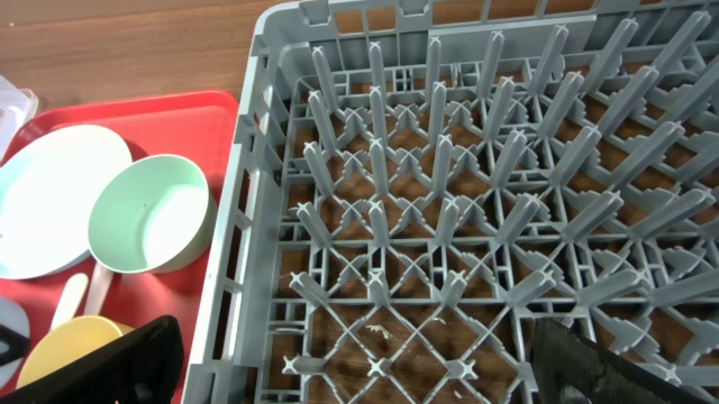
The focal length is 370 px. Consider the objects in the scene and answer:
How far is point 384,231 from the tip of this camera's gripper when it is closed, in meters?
0.205

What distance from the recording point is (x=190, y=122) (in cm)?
43.7

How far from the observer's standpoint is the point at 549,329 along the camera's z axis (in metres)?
0.086

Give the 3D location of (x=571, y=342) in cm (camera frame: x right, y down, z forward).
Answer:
(4.6, 3.1, 7.8)

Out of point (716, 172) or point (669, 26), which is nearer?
point (716, 172)

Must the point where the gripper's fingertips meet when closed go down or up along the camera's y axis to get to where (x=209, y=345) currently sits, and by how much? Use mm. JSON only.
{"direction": "down", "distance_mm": 55}

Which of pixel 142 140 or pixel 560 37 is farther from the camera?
pixel 142 140

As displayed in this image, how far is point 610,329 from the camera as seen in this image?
10.70 inches

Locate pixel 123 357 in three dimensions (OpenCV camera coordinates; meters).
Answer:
(-0.046, 0.031, 0.071)

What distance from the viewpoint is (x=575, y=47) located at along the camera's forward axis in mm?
383

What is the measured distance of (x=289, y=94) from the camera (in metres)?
0.409

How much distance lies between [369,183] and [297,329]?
0.491 feet

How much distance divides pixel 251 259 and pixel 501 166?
8.67 inches

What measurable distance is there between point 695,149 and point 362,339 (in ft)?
1.132

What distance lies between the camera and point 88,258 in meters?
0.371

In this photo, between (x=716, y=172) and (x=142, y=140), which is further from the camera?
(x=142, y=140)

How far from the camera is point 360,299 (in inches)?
12.07

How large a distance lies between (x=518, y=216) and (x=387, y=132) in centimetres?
15.7

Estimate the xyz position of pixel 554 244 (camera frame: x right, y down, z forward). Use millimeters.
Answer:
(169, 37, 309)

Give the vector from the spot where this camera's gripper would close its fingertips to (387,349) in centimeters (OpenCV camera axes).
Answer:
(2.5, 8.6, 20.0)

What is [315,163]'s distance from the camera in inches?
11.92

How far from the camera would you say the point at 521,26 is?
36.1 cm

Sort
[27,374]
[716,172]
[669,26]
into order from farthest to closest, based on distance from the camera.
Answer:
[669,26], [716,172], [27,374]

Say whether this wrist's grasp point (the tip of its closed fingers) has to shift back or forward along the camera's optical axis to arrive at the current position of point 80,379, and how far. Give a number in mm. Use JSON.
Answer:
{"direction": "back", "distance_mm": 33}

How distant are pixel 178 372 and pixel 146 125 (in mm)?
432

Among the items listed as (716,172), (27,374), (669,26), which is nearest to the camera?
(27,374)

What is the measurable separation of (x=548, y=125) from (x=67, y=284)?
48.9cm
